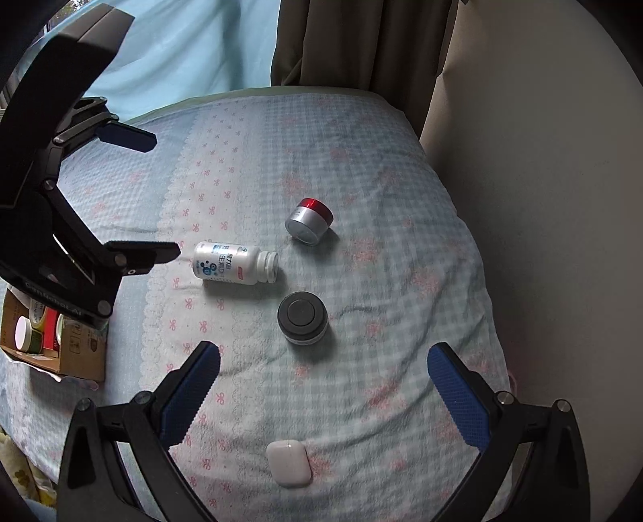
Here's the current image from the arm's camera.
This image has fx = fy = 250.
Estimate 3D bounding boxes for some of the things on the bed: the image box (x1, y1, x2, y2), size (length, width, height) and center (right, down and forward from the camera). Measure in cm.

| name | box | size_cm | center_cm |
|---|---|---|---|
| silver jar with red lid | [285, 198, 334, 246] | [4.9, 4.3, 4.6] | [-1.5, -5.0, 32.6] |

